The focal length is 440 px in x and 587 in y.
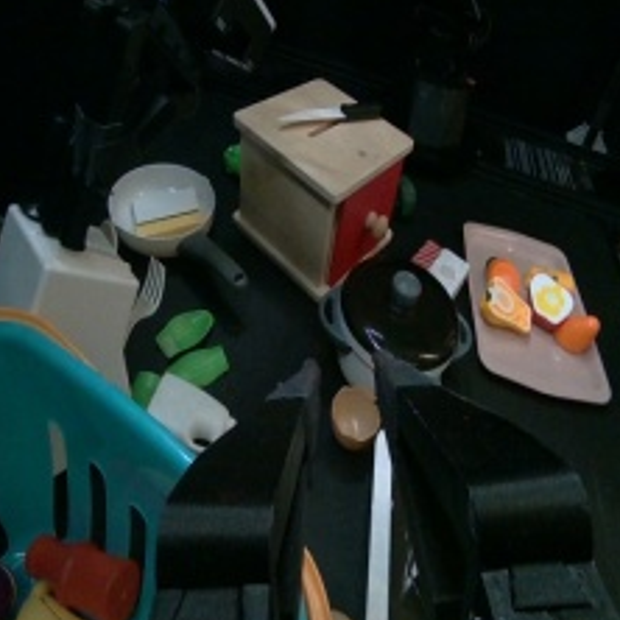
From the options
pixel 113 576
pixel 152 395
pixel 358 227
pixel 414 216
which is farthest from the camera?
pixel 414 216

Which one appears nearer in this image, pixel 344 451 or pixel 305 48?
pixel 344 451

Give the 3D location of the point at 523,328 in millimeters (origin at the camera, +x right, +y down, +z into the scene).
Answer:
(251, 16, 502)

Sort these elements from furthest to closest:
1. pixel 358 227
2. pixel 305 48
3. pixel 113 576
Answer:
pixel 305 48 > pixel 358 227 > pixel 113 576

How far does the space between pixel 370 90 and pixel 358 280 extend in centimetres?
56.3

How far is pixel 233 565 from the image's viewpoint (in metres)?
0.07

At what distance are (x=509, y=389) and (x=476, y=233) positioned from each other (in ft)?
0.71

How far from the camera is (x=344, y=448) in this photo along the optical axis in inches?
15.78

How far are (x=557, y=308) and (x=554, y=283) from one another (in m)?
0.03

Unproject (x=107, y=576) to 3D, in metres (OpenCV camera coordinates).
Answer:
(-0.120, 0.119, 0.264)

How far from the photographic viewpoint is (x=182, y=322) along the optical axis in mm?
453

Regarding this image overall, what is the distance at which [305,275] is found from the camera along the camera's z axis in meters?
0.52

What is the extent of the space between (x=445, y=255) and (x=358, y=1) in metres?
0.54

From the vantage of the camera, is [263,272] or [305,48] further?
[305,48]

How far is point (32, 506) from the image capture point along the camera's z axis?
0.993ft

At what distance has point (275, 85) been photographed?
2.748ft

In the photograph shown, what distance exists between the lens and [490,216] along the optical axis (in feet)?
2.18

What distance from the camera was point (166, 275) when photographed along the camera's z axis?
1.669 feet

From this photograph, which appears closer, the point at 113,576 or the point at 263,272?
the point at 113,576

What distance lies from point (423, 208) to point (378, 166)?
0.19 meters

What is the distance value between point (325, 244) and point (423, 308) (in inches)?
4.86

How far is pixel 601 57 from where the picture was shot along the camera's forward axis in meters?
0.81

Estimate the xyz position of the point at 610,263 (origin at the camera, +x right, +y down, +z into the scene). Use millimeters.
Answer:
(453, -52, 633)
